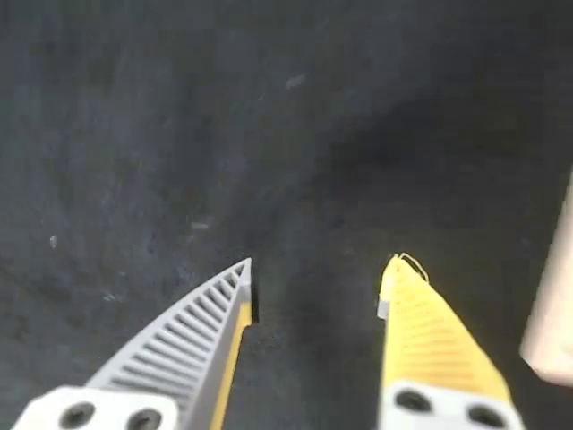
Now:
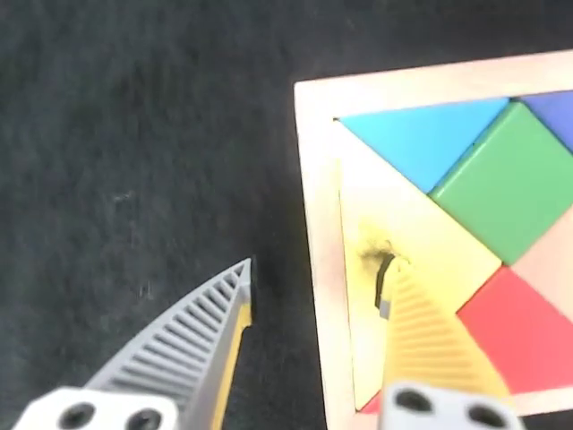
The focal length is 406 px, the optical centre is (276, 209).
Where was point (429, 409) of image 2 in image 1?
on the gripper
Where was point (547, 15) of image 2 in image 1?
out of view
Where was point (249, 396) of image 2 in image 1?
hidden
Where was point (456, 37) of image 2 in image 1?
out of view
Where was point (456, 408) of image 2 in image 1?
on the gripper
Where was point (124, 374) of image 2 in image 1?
on the gripper
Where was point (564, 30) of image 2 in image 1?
out of view
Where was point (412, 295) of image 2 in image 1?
on the gripper
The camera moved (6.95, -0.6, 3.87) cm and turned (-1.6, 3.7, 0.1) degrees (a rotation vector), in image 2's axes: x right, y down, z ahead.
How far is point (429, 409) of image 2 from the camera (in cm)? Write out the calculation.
Same point in image 1: it moves with the camera, so can't triangulate
Estimated depth ≈ 7.2 cm
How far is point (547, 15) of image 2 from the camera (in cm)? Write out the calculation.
Same point in image 1: out of view, so can't triangulate
Estimated depth ≈ 11.4 cm
